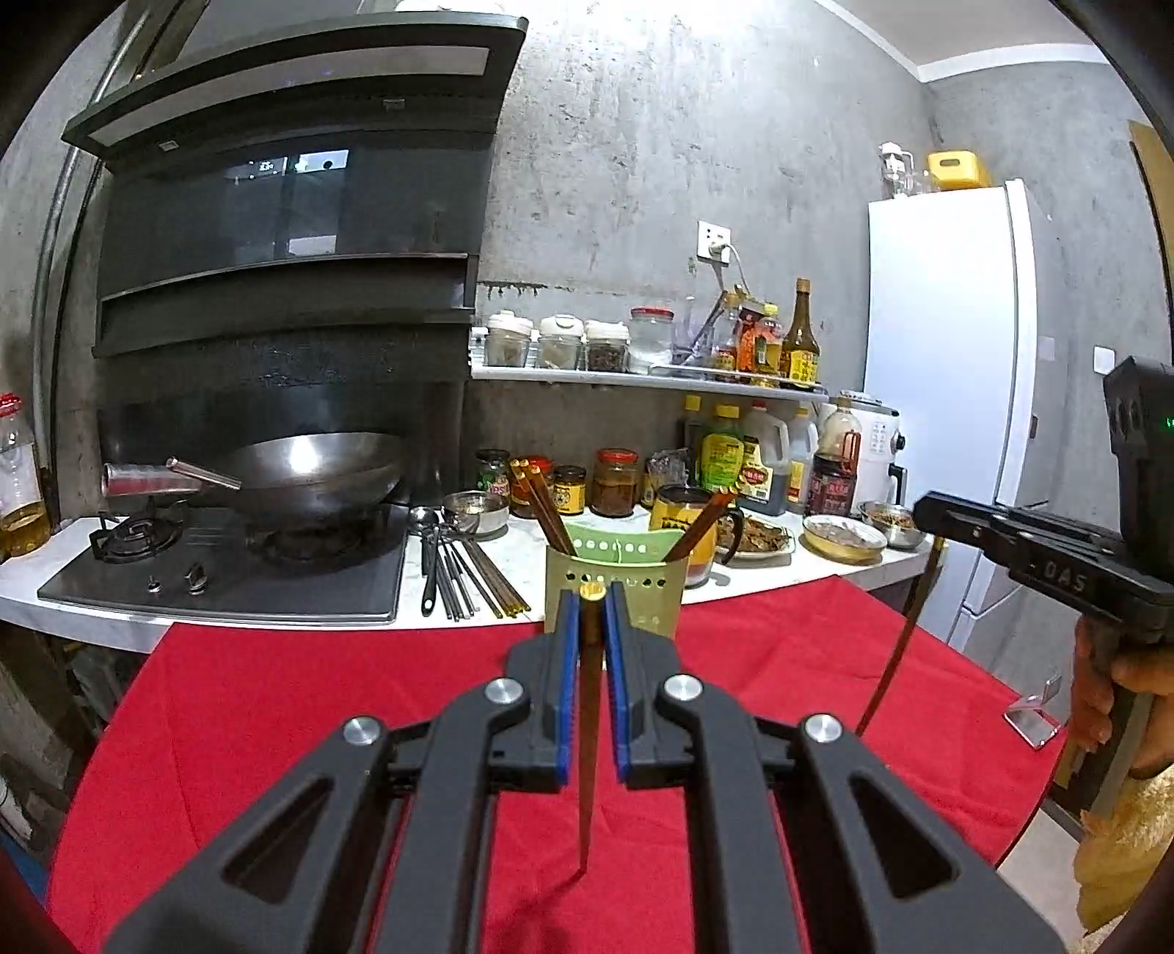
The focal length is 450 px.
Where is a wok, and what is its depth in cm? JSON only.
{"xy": [303, 488], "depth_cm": 48.2}
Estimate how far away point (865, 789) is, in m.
0.049
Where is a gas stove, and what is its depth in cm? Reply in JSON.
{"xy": [320, 564], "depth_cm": 57.7}
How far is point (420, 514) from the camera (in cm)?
77.7
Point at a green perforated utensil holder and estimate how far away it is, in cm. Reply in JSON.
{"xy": [654, 601], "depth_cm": 42.1}
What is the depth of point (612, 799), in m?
0.285
